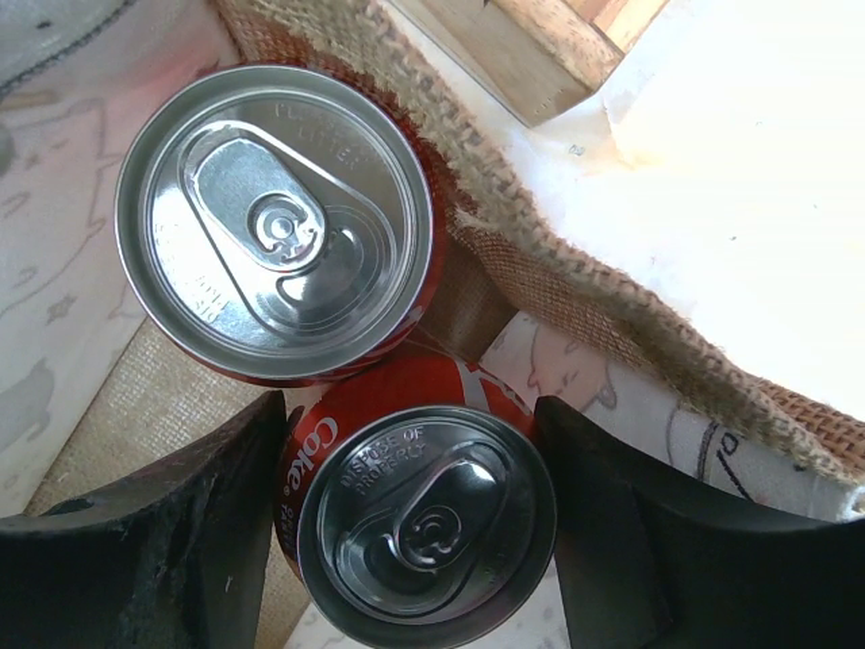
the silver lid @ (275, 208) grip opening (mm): 52
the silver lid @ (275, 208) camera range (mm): 89
